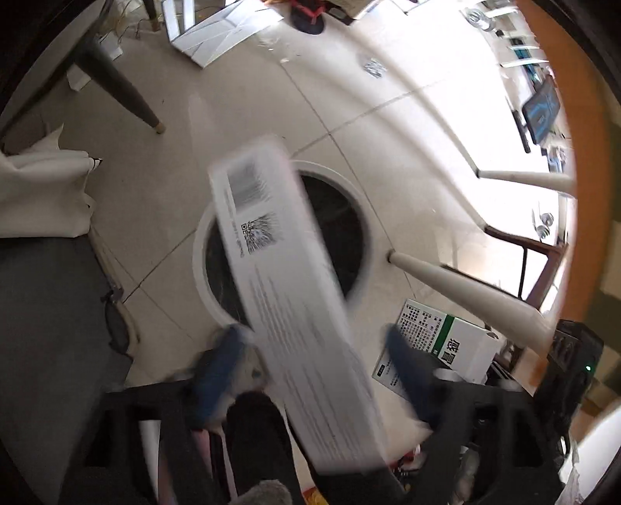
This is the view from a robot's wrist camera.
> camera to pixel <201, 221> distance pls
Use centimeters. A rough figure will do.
26 centimeters
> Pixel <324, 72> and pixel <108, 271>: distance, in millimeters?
743 millimeters
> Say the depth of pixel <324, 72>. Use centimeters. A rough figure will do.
47 centimeters
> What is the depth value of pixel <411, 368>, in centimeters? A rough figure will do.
8 centimeters
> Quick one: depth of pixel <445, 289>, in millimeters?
487 millimeters
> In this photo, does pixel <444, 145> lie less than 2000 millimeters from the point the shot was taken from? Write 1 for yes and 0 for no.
1
